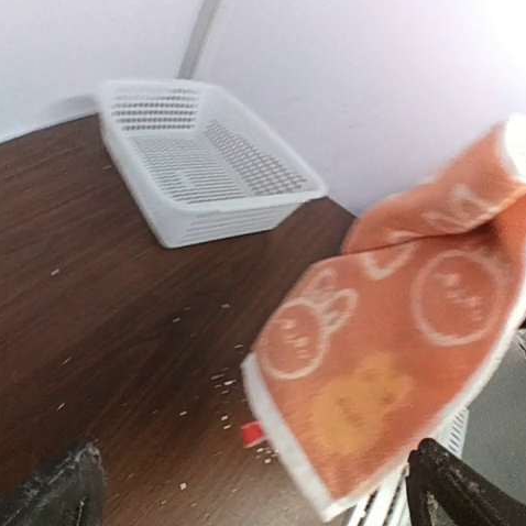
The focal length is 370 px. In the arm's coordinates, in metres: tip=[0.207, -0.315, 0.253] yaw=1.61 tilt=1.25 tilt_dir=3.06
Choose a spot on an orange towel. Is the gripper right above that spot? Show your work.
Orange towel: at (408, 328)
Spot straight below the gripper: below the image
Error right in the image ≈ 0.082 m
Error up in the image ≈ 0.073 m
Image right, in the arm's axes = (cos(yaw), sin(yaw)) = (cos(1.61), sin(1.61)) = (-0.039, 0.999)
Image up, in the arm's axes = (-sin(yaw), cos(yaw)) = (-0.999, -0.039)
Move = error right × image right + error up × image up = 0.082 × (-0.039, 0.999) + 0.073 × (-0.999, -0.039) = (-0.076, 0.079) m
Goal = tip + move = (0.207, -0.315) + (-0.076, 0.079) = (0.131, -0.236) m
Distance to move = √((-0.076)² + 0.079²) = 0.110 m
Lined up (within 0.02 m)? 0.110 ≥ 0.02, so no
